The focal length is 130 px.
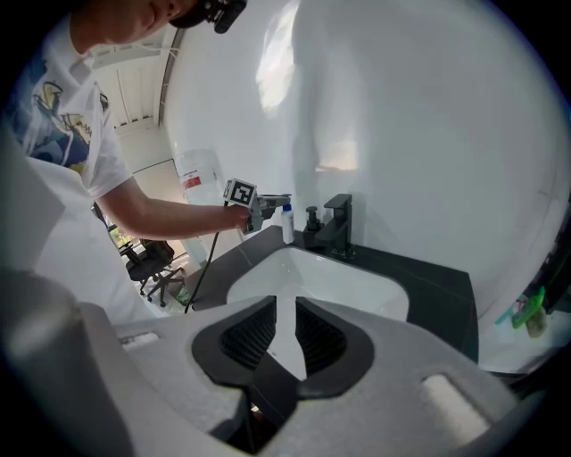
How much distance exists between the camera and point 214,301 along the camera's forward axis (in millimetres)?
320

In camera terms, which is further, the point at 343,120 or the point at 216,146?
the point at 216,146

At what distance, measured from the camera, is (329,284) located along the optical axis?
40.3 cm

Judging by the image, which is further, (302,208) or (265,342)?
(302,208)

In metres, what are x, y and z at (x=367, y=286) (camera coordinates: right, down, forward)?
(0.217, 0.153, 0.318)

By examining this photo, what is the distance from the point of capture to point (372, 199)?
1.100 feet

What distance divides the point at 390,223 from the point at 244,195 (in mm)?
414

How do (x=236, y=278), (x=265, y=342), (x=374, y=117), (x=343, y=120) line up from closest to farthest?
1. (x=265, y=342)
2. (x=374, y=117)
3. (x=343, y=120)
4. (x=236, y=278)

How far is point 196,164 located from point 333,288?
0.996 m

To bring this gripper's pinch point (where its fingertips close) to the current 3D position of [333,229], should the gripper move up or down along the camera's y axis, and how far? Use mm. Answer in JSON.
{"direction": "up", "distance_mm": 52}

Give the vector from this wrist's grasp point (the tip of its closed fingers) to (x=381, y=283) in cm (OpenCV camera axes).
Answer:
(25.0, 8.6, 18.5)

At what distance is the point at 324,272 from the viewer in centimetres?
41.5

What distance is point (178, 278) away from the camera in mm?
1323

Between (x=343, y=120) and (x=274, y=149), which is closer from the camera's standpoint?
(x=343, y=120)

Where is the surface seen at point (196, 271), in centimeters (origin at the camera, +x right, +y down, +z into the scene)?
(-33.8, 15.9, 44.0)

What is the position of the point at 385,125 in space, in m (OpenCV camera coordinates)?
(0.232, -0.244, 0.226)

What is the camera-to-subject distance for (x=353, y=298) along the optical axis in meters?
0.341

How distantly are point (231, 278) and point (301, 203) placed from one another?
1.185 ft

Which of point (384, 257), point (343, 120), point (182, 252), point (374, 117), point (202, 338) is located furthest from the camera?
point (182, 252)

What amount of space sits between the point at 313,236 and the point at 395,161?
0.318 meters

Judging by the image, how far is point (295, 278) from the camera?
1.598 ft

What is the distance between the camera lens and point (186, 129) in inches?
35.35

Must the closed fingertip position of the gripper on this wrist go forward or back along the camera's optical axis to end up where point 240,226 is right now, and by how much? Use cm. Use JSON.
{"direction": "forward", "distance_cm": 28.1}

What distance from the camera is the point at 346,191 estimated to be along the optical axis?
0.375m

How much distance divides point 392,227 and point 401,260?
100 mm

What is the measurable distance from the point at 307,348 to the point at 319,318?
3.8 centimetres

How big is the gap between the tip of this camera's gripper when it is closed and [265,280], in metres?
0.350
